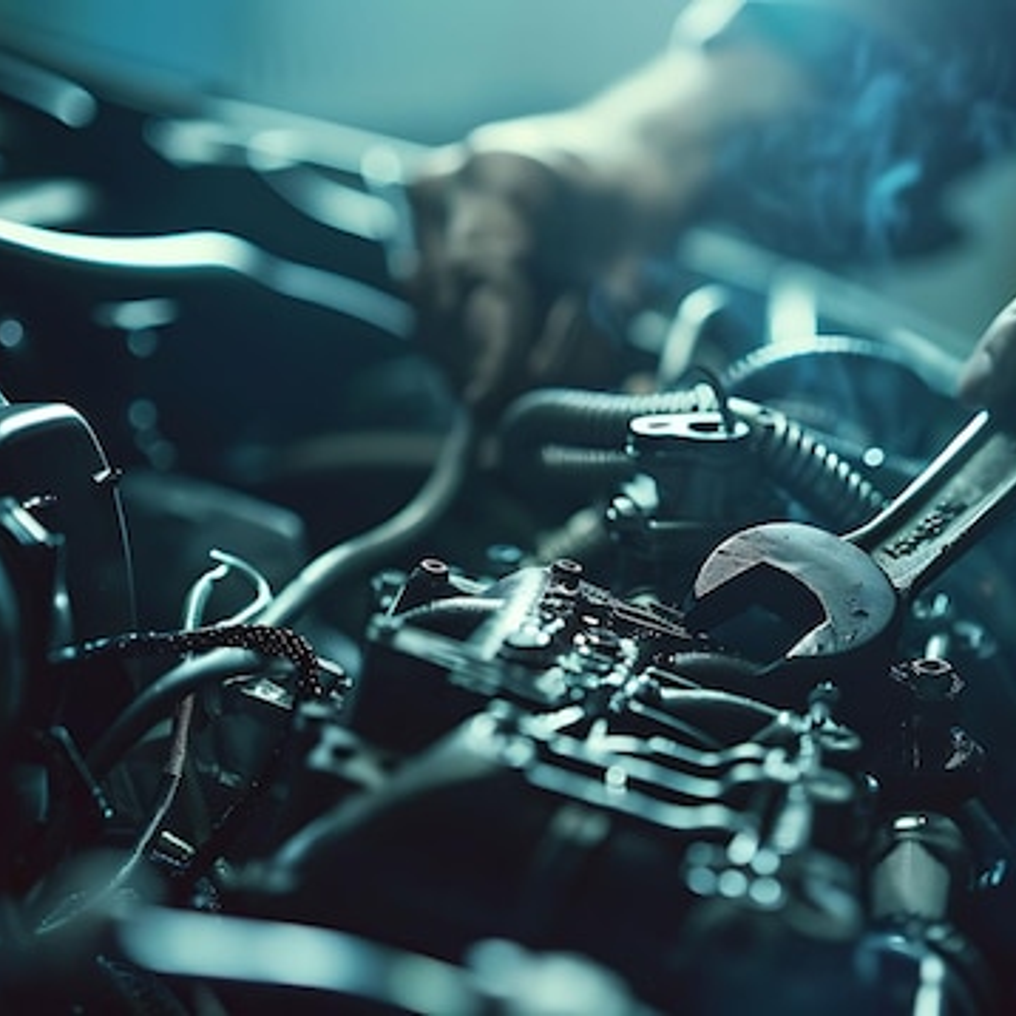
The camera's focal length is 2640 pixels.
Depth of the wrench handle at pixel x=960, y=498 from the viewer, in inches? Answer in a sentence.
Relative to the camera, the wrench handle at pixel x=960, y=498 sits at a depth of 25.5 in.

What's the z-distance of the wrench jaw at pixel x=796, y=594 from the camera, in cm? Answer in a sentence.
The wrench jaw at pixel x=796, y=594 sits 58.6 cm from the camera.

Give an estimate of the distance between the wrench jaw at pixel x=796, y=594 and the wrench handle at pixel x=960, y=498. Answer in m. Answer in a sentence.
The straight-line distance between the wrench jaw at pixel x=796, y=594 and the wrench handle at pixel x=960, y=498 is 0.079 m.

